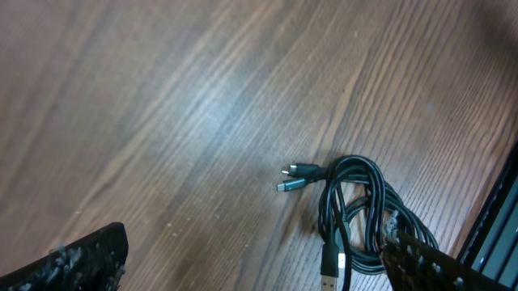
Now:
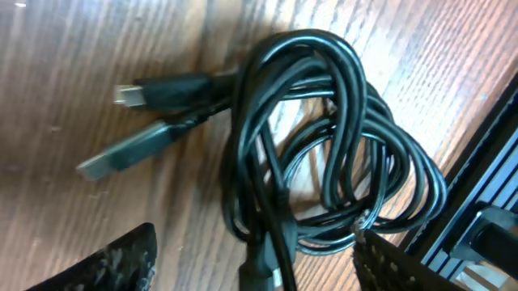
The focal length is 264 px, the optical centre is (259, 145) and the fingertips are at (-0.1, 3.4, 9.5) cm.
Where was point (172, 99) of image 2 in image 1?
[305, 172]
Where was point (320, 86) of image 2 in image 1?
[363, 179]
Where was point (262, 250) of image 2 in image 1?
[334, 235]
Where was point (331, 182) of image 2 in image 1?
[370, 233]
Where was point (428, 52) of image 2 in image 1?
[422, 175]
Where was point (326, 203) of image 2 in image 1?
[367, 247]
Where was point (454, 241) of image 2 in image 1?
out of view
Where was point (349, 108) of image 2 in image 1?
[376, 190]
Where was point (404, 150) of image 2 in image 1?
[411, 221]
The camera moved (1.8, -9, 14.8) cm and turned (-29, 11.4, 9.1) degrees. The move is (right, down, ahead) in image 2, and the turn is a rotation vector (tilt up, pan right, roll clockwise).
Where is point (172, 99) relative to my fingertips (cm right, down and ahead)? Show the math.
Same point in image 1: (305, 172)
Lens distortion: small
With the camera's turn undone = (305, 172) rotated by (29, -11.4, -9.1) degrees = (245, 29)
Disparity in x = 245 - 172 = 73 px
Pixels from centre = 245 - 259 = -14 px
Depth = (focal length * move right - pixels from centre * move ahead) / disparity = (264 * 1.8 - (-14) * 14.8) / 73 = (475.2 - (-207.2)) / 73 = 682.4 / 73 = 9.3 cm
Right of the camera = (x - centre x) * depth / focal length = (172 - 259) * 9.3 / 264 = -3.1 cm
Down from the camera = (y - centre y) * depth / focal length = (99 - 145) * 9.3 / 264 = -1.6 cm
From the fingertips = (right, down, depth) - fingertips = (-3.1, -1.6, 9.3) - (-0.1, 3.4, 9.5) = (-3.0, -5.0, -0.2) cm
If I closed now, would that point be between the fingertips? no
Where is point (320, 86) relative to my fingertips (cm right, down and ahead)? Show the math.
Same point in image 1: (363, 179)
Lens distortion: small
With the camera's turn undone = (363, 179) rotated by (29, -11.4, -9.1) degrees = (304, 29)
Disparity in y = 29 - 86 = -57 px
Pixels from centre = 29 - 145 = -116 px
Depth = (focal length * move down - pixels from centre * move ahead) / disparity = (264 * (-9) - (-116) * 14.8) / (-57) = (-2376 - (-1716.8)) / (-57) = -659.2 / (-57) = 11.6 cm
Right of the camera = (x - centre x) * depth / focal length = (320 - 259) * 11.6 / 264 = 2.7 cm
Down from the camera = (y - centre y) * depth / focal length = (86 - 145) * 11.6 / 264 = -2.6 cm
From the fingertips = (right, down, depth) - fingertips = (2.7, -2.6, 11.6) - (-0.1, 3.4, 9.5) = (2.8, -6.0, 2.1) cm
If I closed now, would that point be between the fingertips? no
